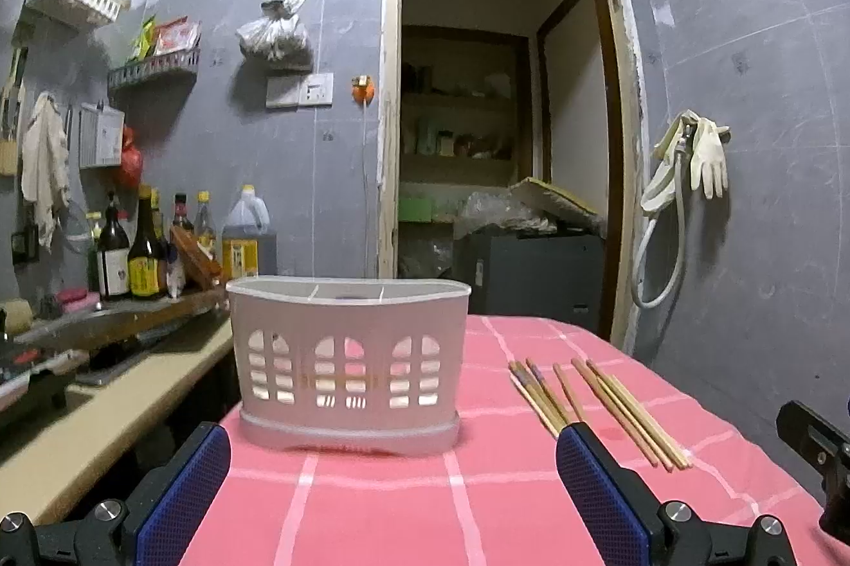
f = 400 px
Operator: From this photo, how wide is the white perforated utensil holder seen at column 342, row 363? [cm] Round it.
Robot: 17 centimetres
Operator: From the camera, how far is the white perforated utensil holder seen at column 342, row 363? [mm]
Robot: 276 millimetres
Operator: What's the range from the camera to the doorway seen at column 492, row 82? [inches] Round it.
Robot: 78 inches
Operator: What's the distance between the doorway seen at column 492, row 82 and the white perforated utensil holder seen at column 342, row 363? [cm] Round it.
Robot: 231 centimetres
